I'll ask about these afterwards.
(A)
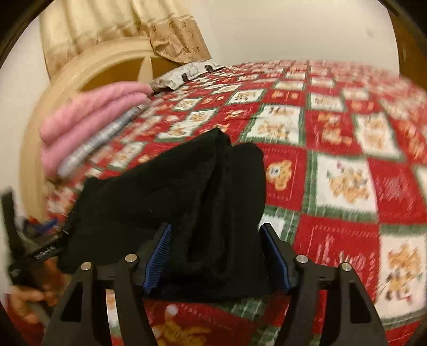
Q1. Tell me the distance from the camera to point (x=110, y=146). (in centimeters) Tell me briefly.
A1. The camera depth at point (x=110, y=146) is 43.0 centimetres.

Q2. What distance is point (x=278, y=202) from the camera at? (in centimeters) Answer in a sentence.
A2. From where the picture was taken, point (x=278, y=202) is about 13.9 centimetres away.

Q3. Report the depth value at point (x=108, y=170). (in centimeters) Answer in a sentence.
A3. From the look of it, point (x=108, y=170) is 30.0 centimetres from the camera.

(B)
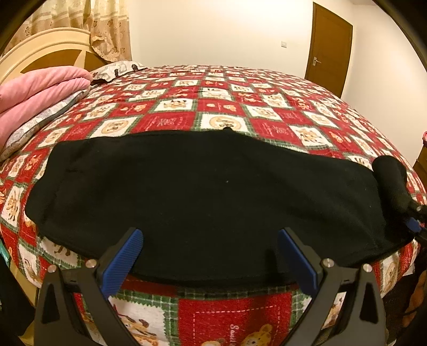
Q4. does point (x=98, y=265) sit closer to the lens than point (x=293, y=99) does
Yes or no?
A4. yes

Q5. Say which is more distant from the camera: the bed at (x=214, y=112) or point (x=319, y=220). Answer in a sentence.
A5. Of the bed at (x=214, y=112) and point (x=319, y=220), the one with the larger depth is the bed at (x=214, y=112).

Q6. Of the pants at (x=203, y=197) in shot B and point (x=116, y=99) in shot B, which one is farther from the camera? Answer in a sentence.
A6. Between point (x=116, y=99) in shot B and the pants at (x=203, y=197) in shot B, the greater distance from the camera belongs to point (x=116, y=99) in shot B.

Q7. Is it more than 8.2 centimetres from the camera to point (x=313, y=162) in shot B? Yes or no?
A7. yes

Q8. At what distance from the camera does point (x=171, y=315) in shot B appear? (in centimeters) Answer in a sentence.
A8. The distance between the camera and point (x=171, y=315) in shot B comes out to 9.5 centimetres.

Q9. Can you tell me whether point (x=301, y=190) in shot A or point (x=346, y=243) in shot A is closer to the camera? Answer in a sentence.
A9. Checking point (x=301, y=190) in shot A against point (x=346, y=243) in shot A, the one with less depth is point (x=346, y=243) in shot A.

